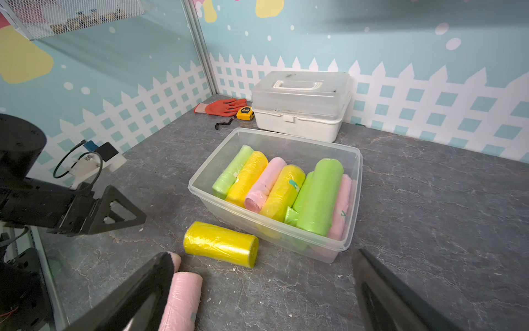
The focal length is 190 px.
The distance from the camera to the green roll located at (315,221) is 0.275 meters.
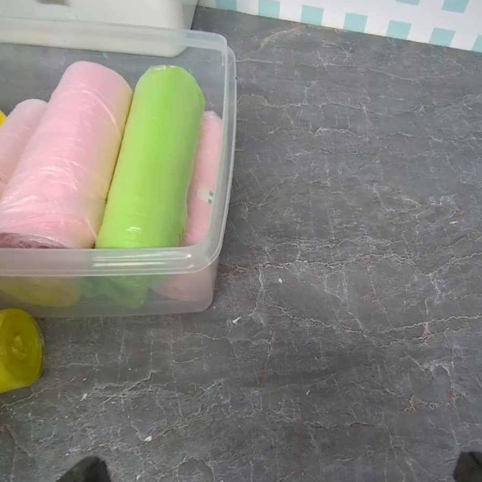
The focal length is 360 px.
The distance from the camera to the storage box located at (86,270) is 0.190 meters.
